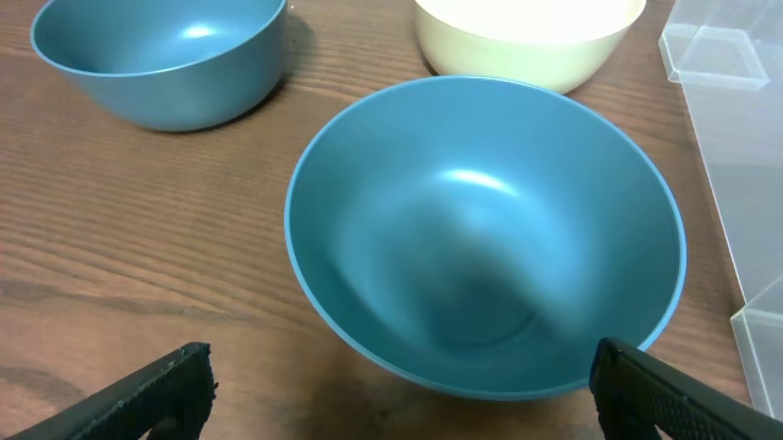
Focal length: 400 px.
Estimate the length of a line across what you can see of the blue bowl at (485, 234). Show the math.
True span ≈ 16.0 cm
Edge pixels: (288, 189), (681, 287)
Apparent span = √((681 - 288)² + (287 - 189)²) = 405 px
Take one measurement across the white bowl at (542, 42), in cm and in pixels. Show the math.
True span ≈ 13.0 cm
Edge pixels: (421, 46), (614, 46)
Apparent span = 614 - 421 = 193 px
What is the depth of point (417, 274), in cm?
21.7
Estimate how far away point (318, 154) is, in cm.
19.3
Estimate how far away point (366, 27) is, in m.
0.37
